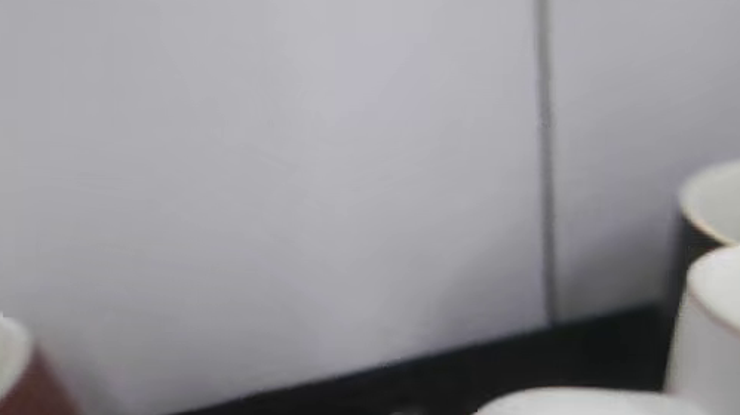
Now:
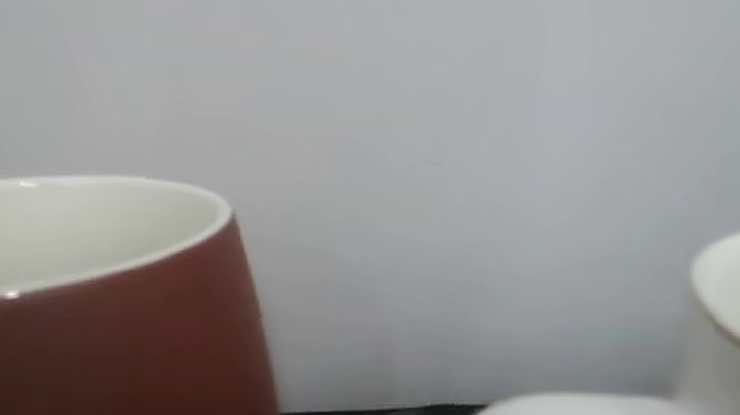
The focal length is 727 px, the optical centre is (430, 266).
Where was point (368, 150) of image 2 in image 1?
[84, 202]
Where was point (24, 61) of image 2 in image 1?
out of view
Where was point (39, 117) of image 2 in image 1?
out of view
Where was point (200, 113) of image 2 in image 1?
out of view
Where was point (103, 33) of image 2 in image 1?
out of view
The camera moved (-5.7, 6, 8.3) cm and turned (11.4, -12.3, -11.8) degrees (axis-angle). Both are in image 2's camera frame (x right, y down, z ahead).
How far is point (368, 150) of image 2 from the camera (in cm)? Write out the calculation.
Same point in image 1: (84, 202)
Lens distortion: small
With the camera's turn undone = (84, 202) rotated by (-11.4, 12.3, 11.8) degrees = (265, 297)
Parallax in y = 297 - 150 = 147 px
Pixels from centre = 297 - 266 = 31 px
Depth = (focal length * move down - pixels from centre * move ahead) / parallax = (727 * 6 - 31 * 8.3) / 147 = (4362 - 257.3) / 147 = 4104.7 / 147 = 27.9 cm
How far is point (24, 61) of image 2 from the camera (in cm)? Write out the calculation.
Same point in image 1: out of view, so can't triangulate
Depth ~ 27.6 cm
